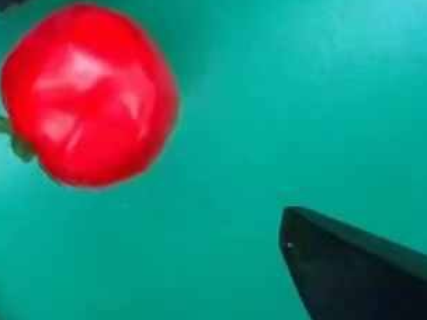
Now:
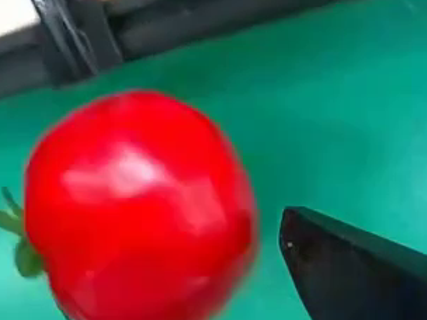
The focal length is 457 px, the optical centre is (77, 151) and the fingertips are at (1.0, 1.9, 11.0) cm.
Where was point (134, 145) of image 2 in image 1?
[80, 51]
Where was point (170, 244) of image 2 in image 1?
[121, 117]
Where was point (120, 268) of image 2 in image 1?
[89, 140]
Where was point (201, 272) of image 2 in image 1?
[144, 130]
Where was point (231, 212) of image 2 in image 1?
[157, 85]
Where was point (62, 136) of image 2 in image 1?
[23, 54]
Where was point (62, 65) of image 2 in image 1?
out of view
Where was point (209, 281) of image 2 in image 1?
[151, 134]
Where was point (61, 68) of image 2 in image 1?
out of view
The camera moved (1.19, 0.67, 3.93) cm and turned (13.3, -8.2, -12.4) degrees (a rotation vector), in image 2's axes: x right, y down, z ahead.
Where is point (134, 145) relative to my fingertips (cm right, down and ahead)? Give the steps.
Match in image 1: (80, 51)
Lens distortion: small
Without the rotation = (80, 51) rotated by (-13.3, 8.2, 12.4) degrees = (155, 167)
Disparity in y = 167 − 145 = 22 px
Pixels from centre = 167 − 151 = 16 px
Depth = (focal length × move down − pixels from centre × move ahead) / disparity = (457 × 0.67 − 16 × 3.93) / 22 = (306.19 − 62.88) / 22 = 243.31 / 22 = 11.1 cm
Right of the camera = (x − centre x) × depth / focal length = (134 − 77) × 11.1 / 457 = 1.4 cm
Down from the camera = (y − centre y) × depth / focal length = (145 − 151) × 11.1 / 457 = -0.1 cm
Offset = (right, down, depth) − fingertips = (1.4, -0.1, 11.1) − (1.0, 1.9, 11.0) = (0.4, -2.0, 0.1) cm
Between the fingers? no
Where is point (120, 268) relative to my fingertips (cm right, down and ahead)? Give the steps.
Match in image 1: (89, 140)
Lens distortion: small
Without the rotation = (89, 140) rotated by (-13.3, 8.2, 12.4) degrees = (146, 258)
Disparity in x = 146 − 120 = 26 px
Pixels from centre = 146 − 77 = 69 px
Depth = (focal length × move right − pixels from centre × move ahead) / disparity = (457 × 1.19 − 69 × 3.93) / 26 = (543.83 − 271.17) / 26 = 272.66 / 26 = 10.5 cm
Right of the camera = (x − centre x) × depth / focal length = (120 − 77) × 10.5 / 457 = 1.0 cm
Down from the camera = (y − centre y) × depth / focal length = (268 − 151) × 10.5 / 457 = 2.7 cm
Offset = (right, down, depth) − fingertips = (1.0, 2.7, 10.5) − (1.0, 1.9, 11.0) = (0.0, 0.8, -0.5) cm
Between the fingers? yes
